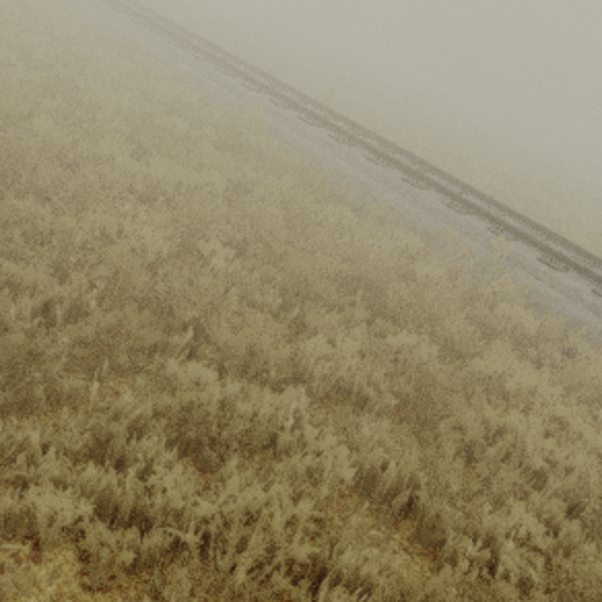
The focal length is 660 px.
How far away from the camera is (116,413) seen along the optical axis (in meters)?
4.71

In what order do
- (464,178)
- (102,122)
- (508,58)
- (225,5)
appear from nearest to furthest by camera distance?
(102,122) < (464,178) < (225,5) < (508,58)

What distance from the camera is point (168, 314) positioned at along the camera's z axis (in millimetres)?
6029

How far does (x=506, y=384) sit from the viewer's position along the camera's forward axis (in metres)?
6.49

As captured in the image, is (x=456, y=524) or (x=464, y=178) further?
(x=464, y=178)

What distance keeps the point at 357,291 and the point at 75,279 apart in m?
3.21

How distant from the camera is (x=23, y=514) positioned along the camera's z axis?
3.95 m

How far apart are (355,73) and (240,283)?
33.7 metres

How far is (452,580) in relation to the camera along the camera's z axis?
4059 millimetres

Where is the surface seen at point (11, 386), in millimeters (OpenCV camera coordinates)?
(-1824, 497, 4638)

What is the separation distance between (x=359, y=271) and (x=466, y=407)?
87.2 inches

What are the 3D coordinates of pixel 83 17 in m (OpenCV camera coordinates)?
(-5.83, -7.70, 17.54)

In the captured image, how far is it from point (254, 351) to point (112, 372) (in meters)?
1.20

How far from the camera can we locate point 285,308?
7.36 m

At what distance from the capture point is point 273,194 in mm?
10090

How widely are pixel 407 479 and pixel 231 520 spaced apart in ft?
4.81

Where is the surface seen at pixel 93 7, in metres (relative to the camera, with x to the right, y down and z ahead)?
(-6.06, -8.70, 19.06)

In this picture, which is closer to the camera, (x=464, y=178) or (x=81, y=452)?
(x=81, y=452)

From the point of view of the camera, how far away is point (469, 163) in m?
19.9

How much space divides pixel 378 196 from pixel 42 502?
28.8ft

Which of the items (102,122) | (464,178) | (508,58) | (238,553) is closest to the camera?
(238,553)

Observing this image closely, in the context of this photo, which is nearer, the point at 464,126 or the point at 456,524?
the point at 456,524
